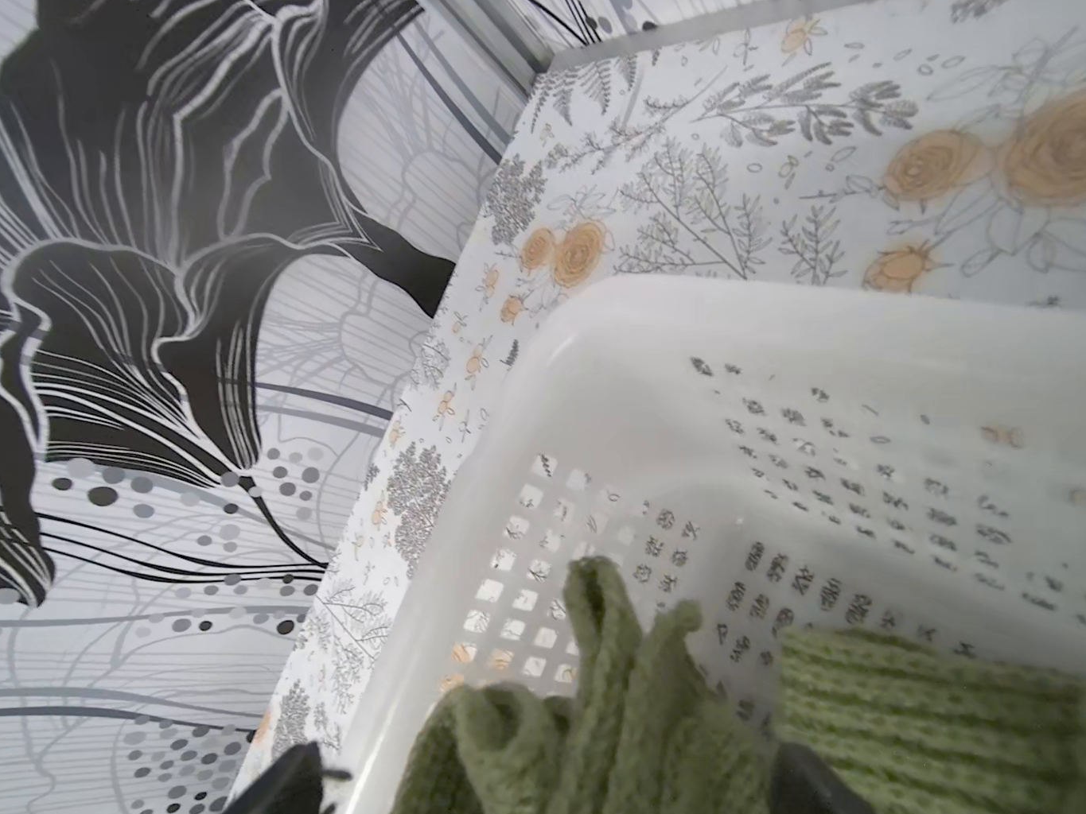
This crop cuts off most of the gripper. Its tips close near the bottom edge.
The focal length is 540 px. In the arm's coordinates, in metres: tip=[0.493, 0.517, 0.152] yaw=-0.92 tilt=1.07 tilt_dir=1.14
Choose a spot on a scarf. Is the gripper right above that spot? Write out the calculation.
Scarf: at (617, 779)
Going straight down, the gripper lands at: (789, 756)
Offset right in the image ≈ -0.012 m
Offset up in the image ≈ -0.004 m
Image right, in the arm's axes = (cos(yaw), sin(yaw)) = (cos(-0.92), sin(-0.92)) = (0.606, -0.796)
Image up, in the arm's axes = (-sin(yaw), cos(yaw)) = (0.796, 0.606)
Move = offset right * image right + offset up * image up = -0.012 * (0.606, -0.796) + (-0.004) * (0.796, 0.606) = (-0.010, 0.007) m
Goal = tip + move = (0.493, 0.517) + (-0.010, 0.007) = (0.483, 0.524) m
Length of the move = sqrt((-0.010)^2 + 0.007^2) = 0.012 m
Lined up (within 0.02 m)? 0.012 < 0.02, so yes
